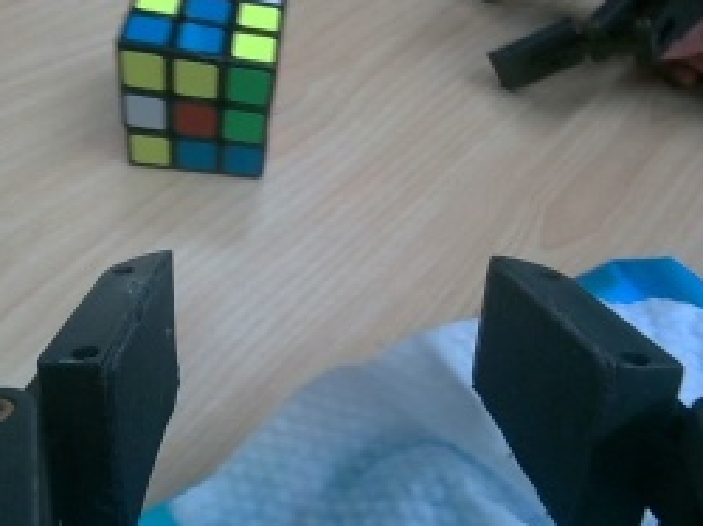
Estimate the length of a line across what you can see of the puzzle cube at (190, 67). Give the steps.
Real span: about 5.3 cm
Opposite edges: (119, 58), (273, 78)
Span in the image = sqrt((273 - 119)^2 + (78 - 58)^2) = 155 px
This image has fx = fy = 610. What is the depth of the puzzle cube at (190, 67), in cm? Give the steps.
Distance from the camera = focal length * real span / span in the image = 610 * 5.3 / 155 = 20.9 cm
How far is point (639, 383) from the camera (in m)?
0.07
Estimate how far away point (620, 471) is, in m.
0.07
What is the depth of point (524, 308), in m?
0.09
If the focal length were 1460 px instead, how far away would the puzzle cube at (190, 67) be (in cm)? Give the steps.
Distance from the camera = focal length * real span / span in the image = 1460 * 5.3 / 155 = 49.9 cm
